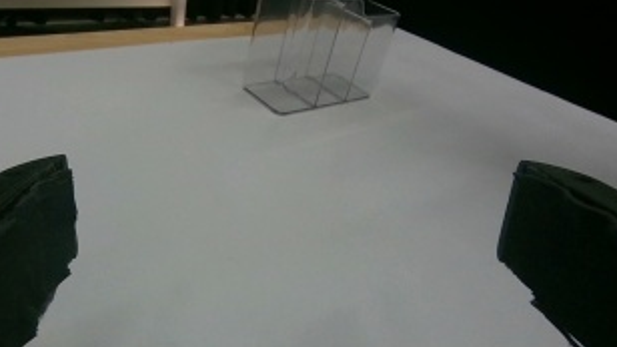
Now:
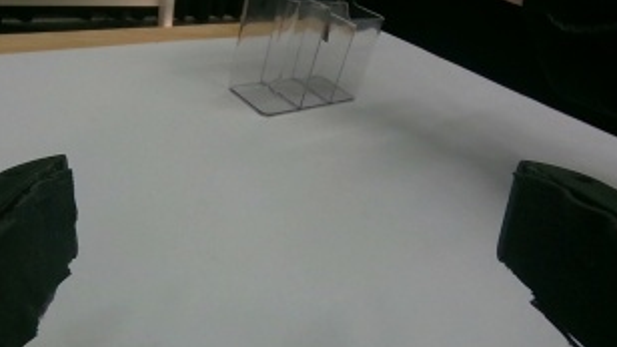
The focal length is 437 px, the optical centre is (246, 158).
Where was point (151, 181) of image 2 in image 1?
[166, 181]
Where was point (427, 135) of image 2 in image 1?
[444, 132]
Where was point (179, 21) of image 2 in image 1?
[191, 21]
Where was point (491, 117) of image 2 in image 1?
[510, 113]
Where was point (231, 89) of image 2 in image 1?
[245, 88]
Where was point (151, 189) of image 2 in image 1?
[166, 189]
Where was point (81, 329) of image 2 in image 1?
[98, 330]
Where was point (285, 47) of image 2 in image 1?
[299, 45]
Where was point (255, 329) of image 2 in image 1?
[272, 331]
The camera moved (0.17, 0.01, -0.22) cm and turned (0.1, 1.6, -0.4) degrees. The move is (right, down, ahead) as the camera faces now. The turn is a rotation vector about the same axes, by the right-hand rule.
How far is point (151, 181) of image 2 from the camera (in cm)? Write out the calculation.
In image 1: (166, 181)
Lens distortion: small
Corrected for the turn = (166, 181) rotated by (-0.1, -1.6, 0.4) degrees = (153, 181)
Disparity in x = 153 - 151 = 2 px, too small to triangulate
Depth ≈ 27.8 cm
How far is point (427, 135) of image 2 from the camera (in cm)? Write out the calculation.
In image 1: (444, 132)
Lens distortion: small
Corrected for the turn = (444, 132) rotated by (-0.1, -1.6, 0.4) degrees = (430, 134)
Disparity in x = 430 - 427 = 3 px, too small to triangulate
Depth ≈ 41.5 cm
